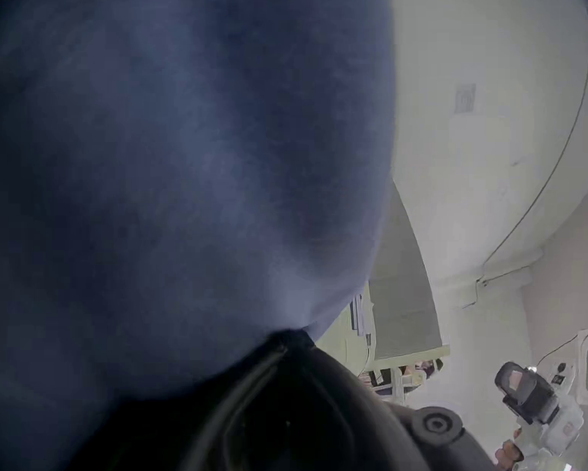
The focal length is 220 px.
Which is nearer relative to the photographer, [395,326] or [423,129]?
[395,326]

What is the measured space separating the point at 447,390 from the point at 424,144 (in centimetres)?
545.4

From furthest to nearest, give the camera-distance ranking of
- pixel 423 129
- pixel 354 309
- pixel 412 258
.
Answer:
pixel 423 129 > pixel 412 258 > pixel 354 309

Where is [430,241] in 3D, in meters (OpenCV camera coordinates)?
(1.803, 0.073, 2.499)

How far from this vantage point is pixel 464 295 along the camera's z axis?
4.111 m

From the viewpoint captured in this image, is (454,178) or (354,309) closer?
(354,309)

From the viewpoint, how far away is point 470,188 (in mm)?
1596

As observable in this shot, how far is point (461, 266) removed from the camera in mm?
3611

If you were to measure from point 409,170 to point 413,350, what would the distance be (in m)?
1.292

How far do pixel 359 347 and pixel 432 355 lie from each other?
40.7 centimetres

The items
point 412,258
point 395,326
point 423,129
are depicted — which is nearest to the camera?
point 395,326

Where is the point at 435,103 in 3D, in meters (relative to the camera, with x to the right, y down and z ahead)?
(0.856, -0.801, 0.970)

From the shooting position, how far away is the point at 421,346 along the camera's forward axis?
0.690 m

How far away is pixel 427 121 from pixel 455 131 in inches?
10.48

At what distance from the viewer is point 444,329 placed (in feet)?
13.309

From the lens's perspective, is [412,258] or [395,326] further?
[412,258]

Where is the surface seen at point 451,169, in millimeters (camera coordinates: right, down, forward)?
(1292, -548, 1428)

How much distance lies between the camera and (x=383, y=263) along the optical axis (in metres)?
0.901

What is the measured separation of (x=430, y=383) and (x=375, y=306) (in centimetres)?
509.9

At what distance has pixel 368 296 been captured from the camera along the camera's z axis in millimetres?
810

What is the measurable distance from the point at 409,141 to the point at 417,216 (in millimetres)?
1000

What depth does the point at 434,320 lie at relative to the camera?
72.2cm

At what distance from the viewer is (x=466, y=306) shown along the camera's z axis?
3999 mm
